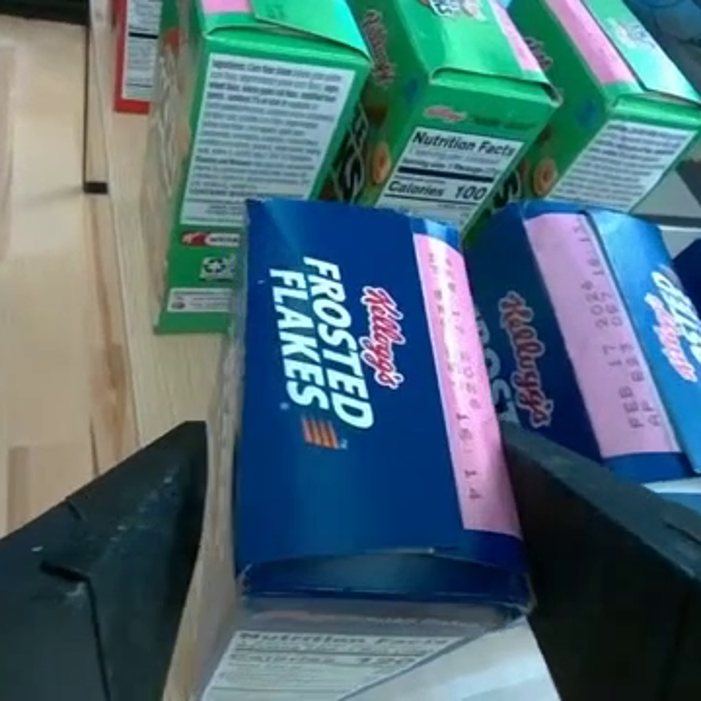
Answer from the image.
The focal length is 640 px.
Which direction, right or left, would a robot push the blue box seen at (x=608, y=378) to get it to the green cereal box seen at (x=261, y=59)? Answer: left
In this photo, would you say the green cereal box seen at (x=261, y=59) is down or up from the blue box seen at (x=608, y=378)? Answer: up
